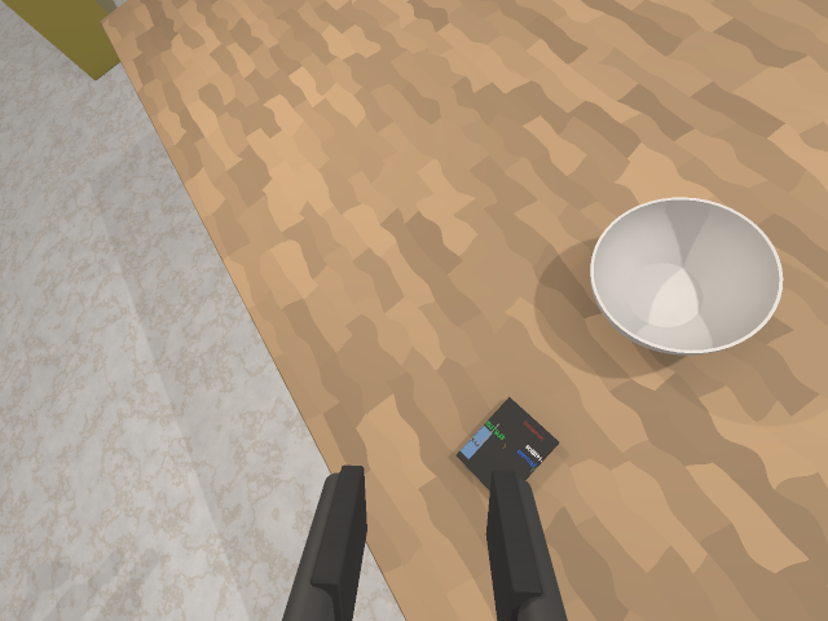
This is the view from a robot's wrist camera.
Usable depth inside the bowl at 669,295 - 52mm
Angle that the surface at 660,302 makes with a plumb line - 90°
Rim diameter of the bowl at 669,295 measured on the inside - 126mm
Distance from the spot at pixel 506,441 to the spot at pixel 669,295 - 192mm
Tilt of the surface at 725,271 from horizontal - 46°
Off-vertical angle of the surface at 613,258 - 39°
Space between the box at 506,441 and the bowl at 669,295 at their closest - 100mm
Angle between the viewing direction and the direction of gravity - 24°
